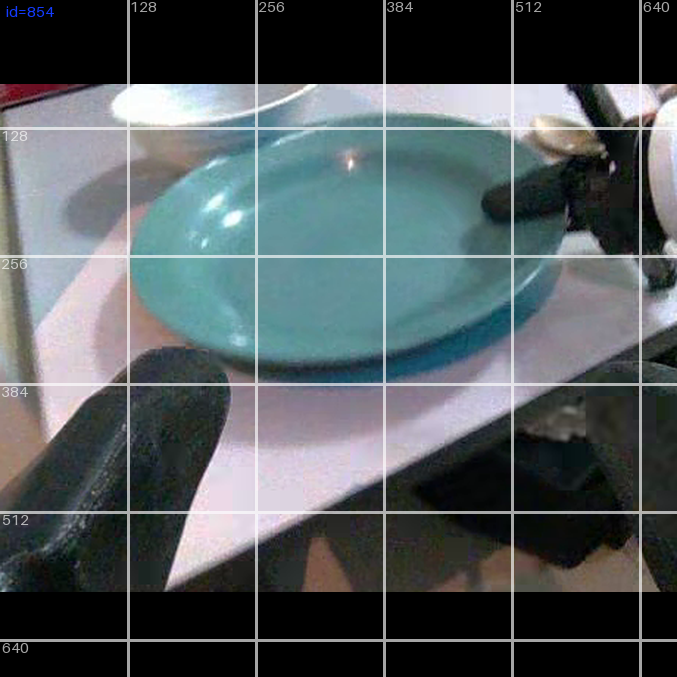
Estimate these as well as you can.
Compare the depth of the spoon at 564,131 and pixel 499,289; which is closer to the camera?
Pixel 499,289

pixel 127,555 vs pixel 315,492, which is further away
Pixel 315,492

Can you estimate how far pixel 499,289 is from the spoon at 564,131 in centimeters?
Roughly 22.1 cm

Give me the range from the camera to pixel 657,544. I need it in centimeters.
Roughly 8.2 cm

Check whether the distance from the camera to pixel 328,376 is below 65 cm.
Yes

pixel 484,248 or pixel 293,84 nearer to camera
Pixel 484,248

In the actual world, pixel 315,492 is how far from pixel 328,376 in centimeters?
Roughly 6.1 cm

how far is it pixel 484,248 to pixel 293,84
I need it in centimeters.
Roughly 23.0 cm

